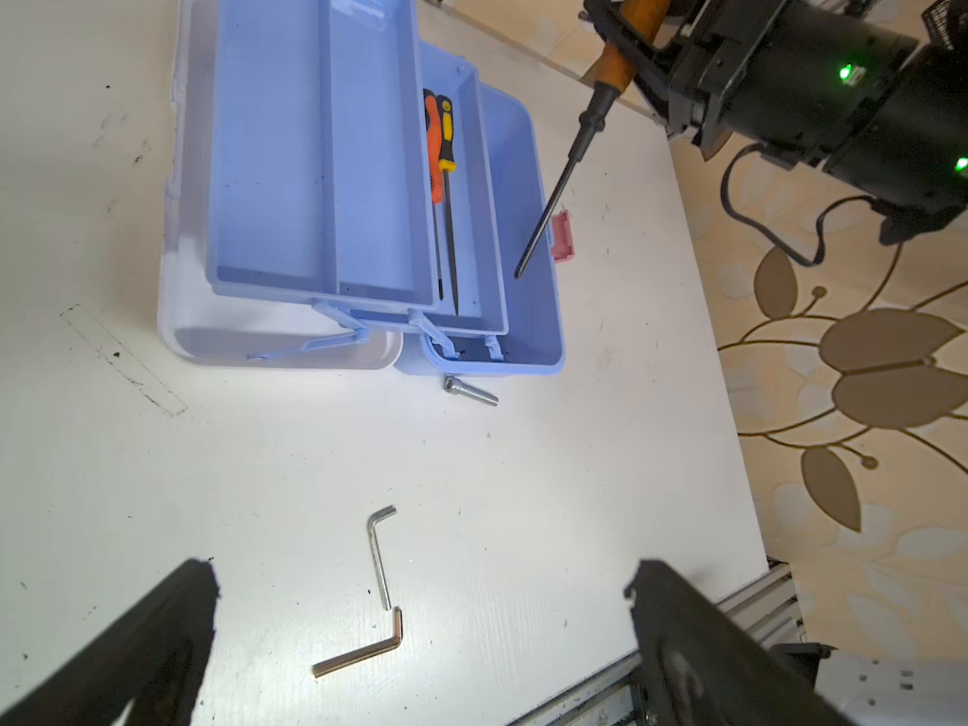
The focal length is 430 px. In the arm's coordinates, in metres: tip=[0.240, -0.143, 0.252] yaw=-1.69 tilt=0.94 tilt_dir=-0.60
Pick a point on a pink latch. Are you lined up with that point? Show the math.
Pink latch: at (557, 250)
Going straight down, the gripper lands at: (229, 532)
Offset right in the picture ≈ 0.257 m
Offset up in the picture ≈ 0.236 m
Picture right, in the arm's axes = (cos(yaw), sin(yaw)) = (cos(-1.69), sin(-1.69)) = (-0.119, -0.993)
Picture up, in the arm's axes = (-sin(yaw), cos(yaw)) = (0.993, -0.119)
Move = offset right × picture right + offset up × picture up = 0.257 × (-0.119, -0.993) + 0.236 × (0.993, -0.119) = (0.204, -0.283) m
Target = tip + move = (0.240, -0.143) + (0.204, -0.283) = (0.444, -0.426) m
Length of the move = √(0.204² + (-0.283)²) = 0.349 m
Lined up (within 0.02 m)? 0.349 ≥ 0.02, so no
